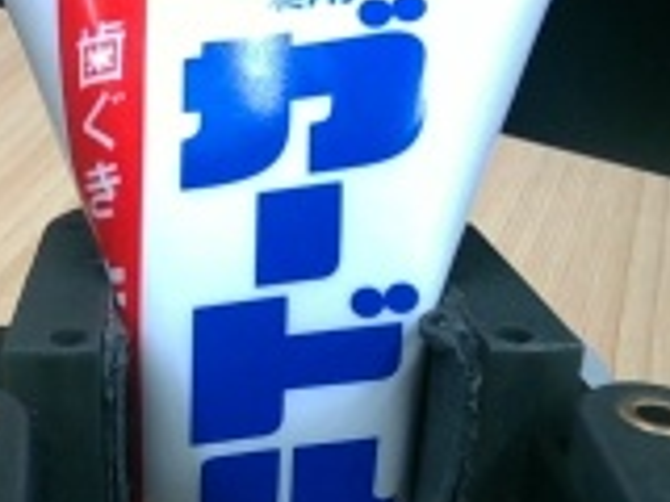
I want to know how far the white toothpaste tube @ x=286, y=207 is from the camera. Answer in centimetres. -> around 8.3 centimeters
In the actual world, the spot at x=31, y=227 is how far from the spot at x=450, y=412? Answer in centimetres. -> around 28.7 centimeters
Please report the distance between the lens and the spot at x=198, y=257. Answer in centimetres. -> around 8.3 centimeters
Distance from the spot at x=500, y=441 to the white toothpaste tube @ x=286, y=207? Answer in centimetres. -> around 2.9 centimeters
Which sits further from the lens, the spot at x=31, y=227 or the spot at x=253, y=119? -> the spot at x=31, y=227
For the spot at x=588, y=269 and the spot at x=450, y=412, how much farther from the camera is the first? Answer in centimetres. -> around 27.3 centimeters
Tell me the distance from the viewpoint to the spot at x=500, y=441. Answer in centimetres. -> around 8.4 centimeters
Checking: how far is the spot at x=454, y=340 from my camera right now? Answer in centimetres. -> around 8.5 centimeters
